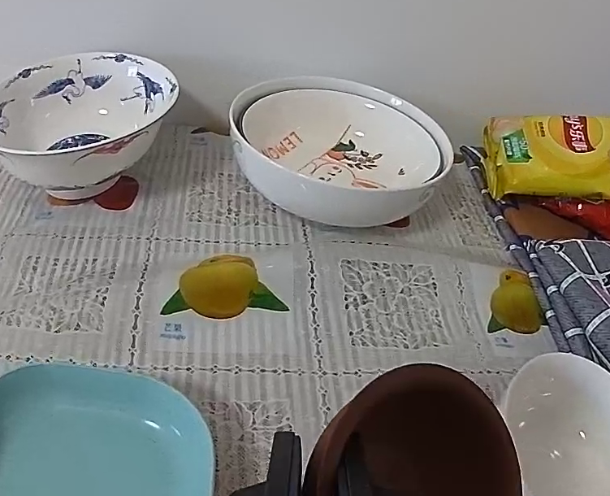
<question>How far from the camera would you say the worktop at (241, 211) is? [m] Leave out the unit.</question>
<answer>0.423</answer>
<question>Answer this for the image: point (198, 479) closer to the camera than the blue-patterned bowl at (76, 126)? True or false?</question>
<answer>true</answer>
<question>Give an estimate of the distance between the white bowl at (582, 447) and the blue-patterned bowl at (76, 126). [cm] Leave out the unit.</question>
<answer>51.2</answer>
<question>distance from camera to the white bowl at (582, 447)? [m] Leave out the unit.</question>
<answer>0.285</answer>
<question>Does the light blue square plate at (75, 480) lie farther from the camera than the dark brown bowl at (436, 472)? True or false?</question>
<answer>true</answer>
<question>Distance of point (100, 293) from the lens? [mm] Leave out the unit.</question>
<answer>334</answer>
